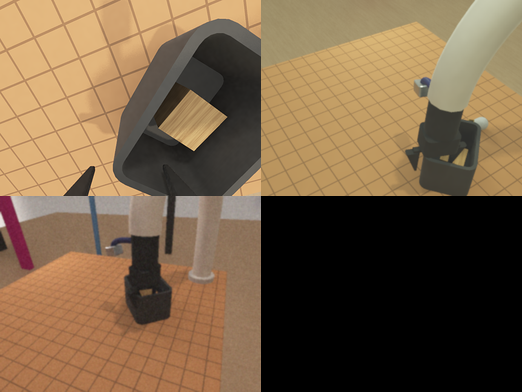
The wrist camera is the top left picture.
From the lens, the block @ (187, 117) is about 12.8 centimetres away.
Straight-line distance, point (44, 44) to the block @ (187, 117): 18.3 centimetres.
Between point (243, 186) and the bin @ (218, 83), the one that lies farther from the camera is point (243, 186).
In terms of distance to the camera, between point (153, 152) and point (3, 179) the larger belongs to point (3, 179).
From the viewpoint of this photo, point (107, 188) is 22.2 centimetres away.
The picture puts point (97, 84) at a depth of 17.1 centimetres.
